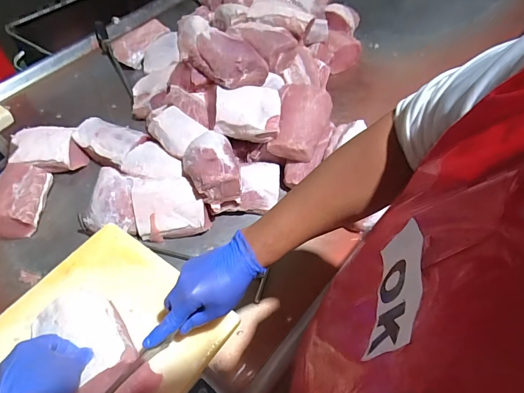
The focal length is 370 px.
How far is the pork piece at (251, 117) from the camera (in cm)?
84.6
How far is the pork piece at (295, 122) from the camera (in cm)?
85.6
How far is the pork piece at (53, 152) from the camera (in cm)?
91.0
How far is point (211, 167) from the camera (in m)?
0.772
